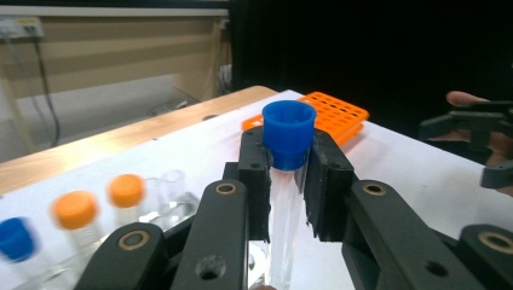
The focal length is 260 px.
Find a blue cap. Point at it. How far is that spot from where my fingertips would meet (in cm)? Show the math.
Where the fingertips would meet: pixel (279, 149), depth: about 11.2 cm
Blue cap: pixel (289, 115), depth: about 10.5 cm
Forward = object depth - fingertip depth = 10.5 - 11.2 = -0.7 cm
Right of the fingertips: about 0.4 cm
Down from the fingertips: about -1.4 cm
Distance = sqrt(forward^2 + right^2 + down^2) = sqrt((-0.7)^2 + 0.4^2 + (-1.4)^2) = 1.6 cm
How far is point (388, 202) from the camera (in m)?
0.07
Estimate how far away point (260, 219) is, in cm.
8.4
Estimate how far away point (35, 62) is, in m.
1.20
